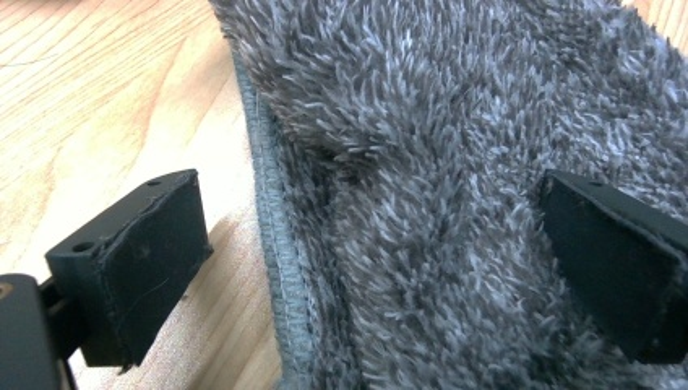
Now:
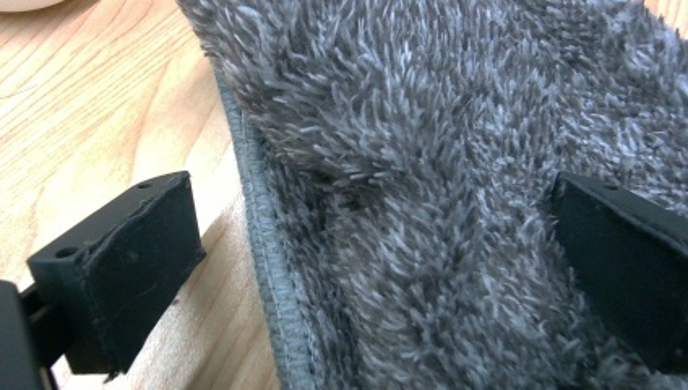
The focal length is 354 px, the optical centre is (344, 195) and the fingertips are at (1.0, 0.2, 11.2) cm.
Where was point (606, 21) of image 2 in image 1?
[601, 27]
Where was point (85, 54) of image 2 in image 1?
[105, 27]
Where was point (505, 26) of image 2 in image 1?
[506, 25]
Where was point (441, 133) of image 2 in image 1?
[435, 113]
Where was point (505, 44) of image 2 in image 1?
[505, 41]
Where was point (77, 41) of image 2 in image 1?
[98, 15]
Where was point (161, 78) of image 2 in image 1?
[177, 53]
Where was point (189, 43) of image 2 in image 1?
[205, 22]
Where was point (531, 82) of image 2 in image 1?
[528, 76]
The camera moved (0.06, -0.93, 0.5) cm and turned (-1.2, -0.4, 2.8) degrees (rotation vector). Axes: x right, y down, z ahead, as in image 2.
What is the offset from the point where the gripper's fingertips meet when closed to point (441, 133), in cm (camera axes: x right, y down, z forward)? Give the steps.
In image 1: (435, 113)
Lens distortion: small
Corrected for the turn = (435, 113) rotated by (1.2, 0.4, -2.8) degrees = (434, 101)
Disparity in y = 101 - 133 = -32 px
Pixels from centre = 101 - 195 = -94 px
Depth = (focal length · move down - pixels from centre · move ahead) / disparity = (354 · (-0.93) - (-94) · 0.5) / (-32) = (-329.22 - (-47)) / (-32) = -282.22 / (-32) = 8.8 cm
Right of the camera = (x - centre x) · depth / focal length = (441 - 344) · 8.8 / 354 = 2.4 cm
Down from the camera = (y - centre y) · depth / focal length = (133 - 195) · 8.8 / 354 = -1.5 cm
Offset = (right, down, depth) - fingertips = (2.4, -1.5, 8.8) - (1.0, 0.2, 11.2) = (1.4, -1.7, -2.4) cm
Between the fingers? no
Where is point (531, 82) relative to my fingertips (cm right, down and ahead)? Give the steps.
In image 1: (528, 76)
Lens distortion: small
Corrected for the turn = (528, 76) rotated by (1.2, 0.4, -2.8) degrees = (526, 58)
Disparity in y = 58 - 82 = -24 px
Pixels from centre = 58 - 195 = -137 px
Depth = (focal length · move down - pixels from centre · move ahead) / disparity = (354 · (-0.93) - (-137) · 0.5) / (-24) = (-329.22 - (-68.5)) / (-24) = -260.72 / (-24) = 10.9 cm
Right of the camera = (x - centre x) · depth / focal length = (531 - 344) · 10.9 / 354 = 5.8 cm
Down from the camera = (y - centre y) · depth / focal length = (82 - 195) · 10.9 / 354 = -3.5 cm
Offset = (right, down, depth) - fingertips = (5.8, -3.5, 10.9) - (1.0, 0.2, 11.2) = (4.8, -3.7, -0.3) cm
Between the fingers? no
